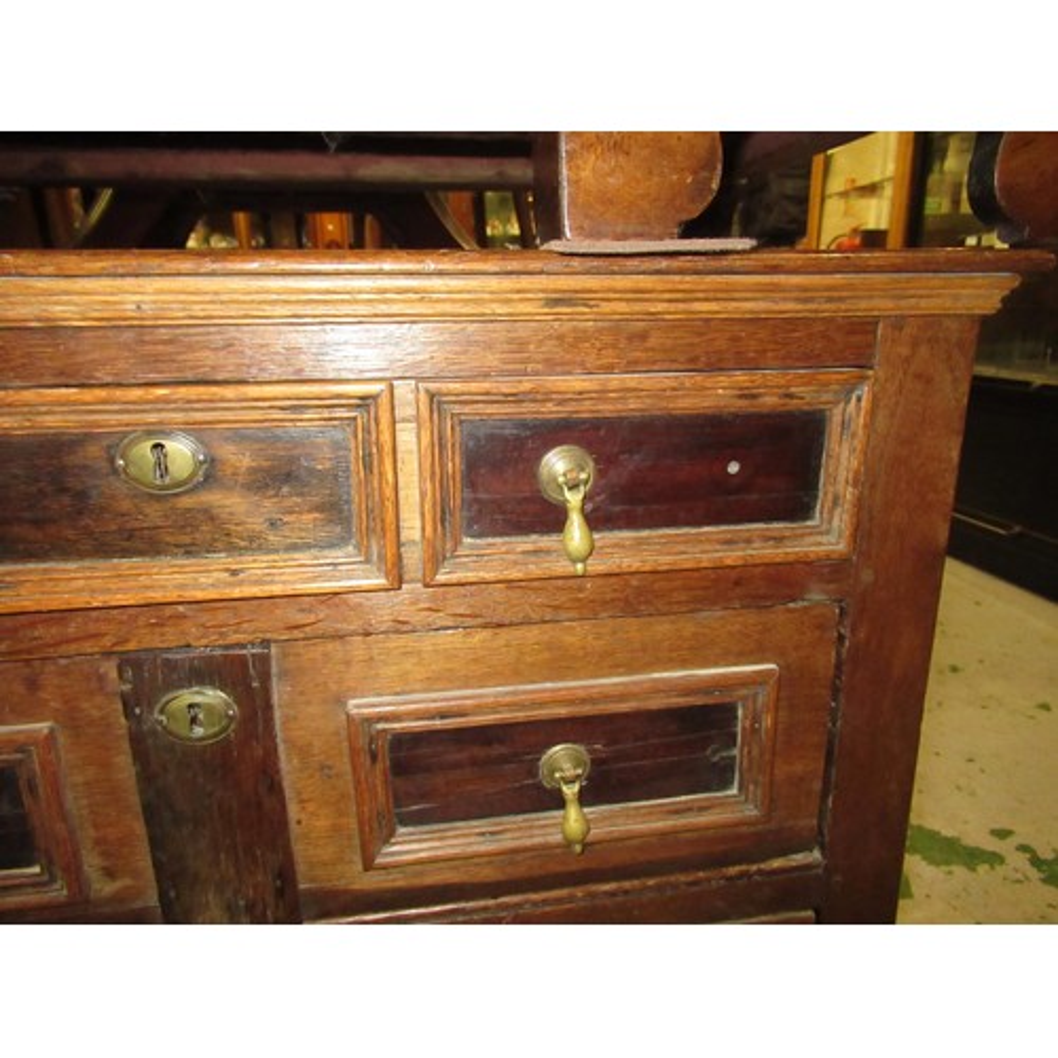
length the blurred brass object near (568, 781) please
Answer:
I'd put the blurred brass object near (568, 781) at 6.9 centimetres.
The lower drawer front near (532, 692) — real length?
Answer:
About 34.1 centimetres, I think.
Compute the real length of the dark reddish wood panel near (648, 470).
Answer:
Around 21.0 centimetres, longest side.
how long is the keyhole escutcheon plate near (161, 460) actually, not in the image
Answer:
Around 4.9 centimetres, longest side.
